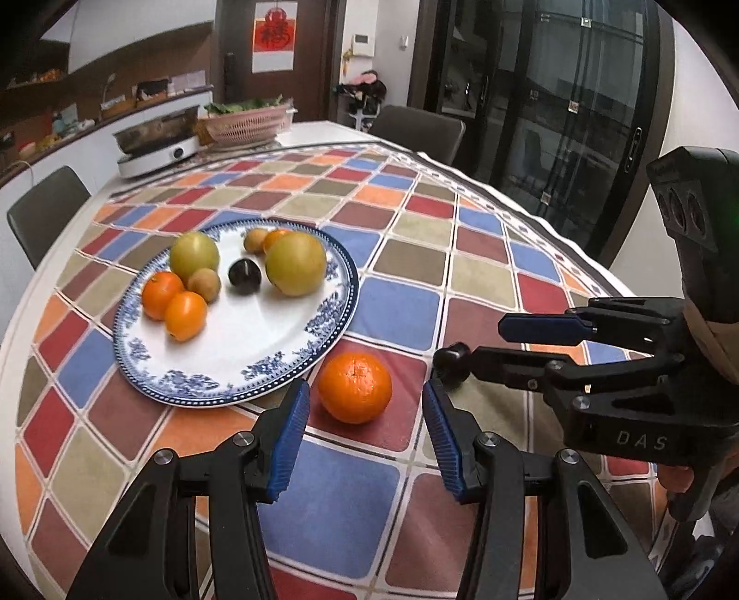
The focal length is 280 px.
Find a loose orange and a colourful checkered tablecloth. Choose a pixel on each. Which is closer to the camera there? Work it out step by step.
Loose orange: pixel (354, 387), depth ≈ 13.8 cm
Colourful checkered tablecloth: pixel (407, 259), depth ≈ 27.6 cm
Depths: 13.8 < 27.6
Closer: loose orange
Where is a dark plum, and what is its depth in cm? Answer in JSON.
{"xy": [451, 360], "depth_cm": 16.7}
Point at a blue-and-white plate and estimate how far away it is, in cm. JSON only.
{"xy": [259, 383], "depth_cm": 15.4}
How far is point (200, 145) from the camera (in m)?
0.63
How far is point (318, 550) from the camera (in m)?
0.10
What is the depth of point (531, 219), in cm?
40.7
